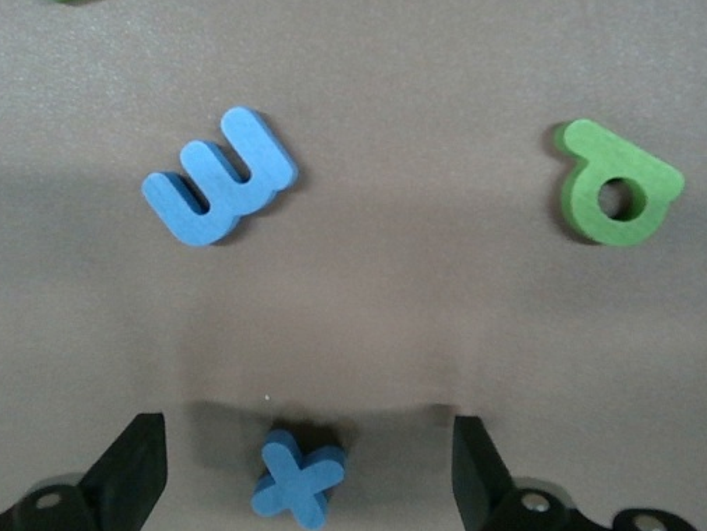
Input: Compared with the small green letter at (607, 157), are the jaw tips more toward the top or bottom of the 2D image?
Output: bottom
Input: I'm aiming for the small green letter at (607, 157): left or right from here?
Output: right
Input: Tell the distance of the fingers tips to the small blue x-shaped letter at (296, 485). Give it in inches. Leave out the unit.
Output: 0.6
